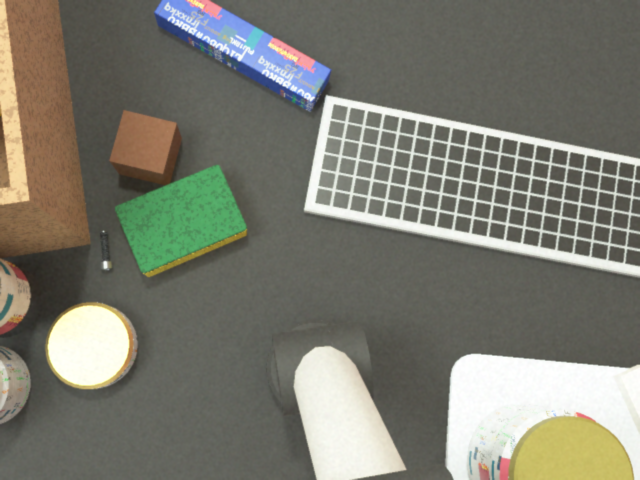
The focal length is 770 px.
the keyboard seen at [476, 186] depth estimate (cm): 83.8
pixel [59, 60] depth (from camera) (cm): 80.2
the box seen at [245, 49] camera range (cm): 82.1
the box seen at [245, 49] distance from pixel [411, 72] (cm): 18.8
viewer distance to the bolt seen at [105, 252] (cm): 80.1
the can seen at [91, 345] distance from pixel [105, 265] (cm): 8.5
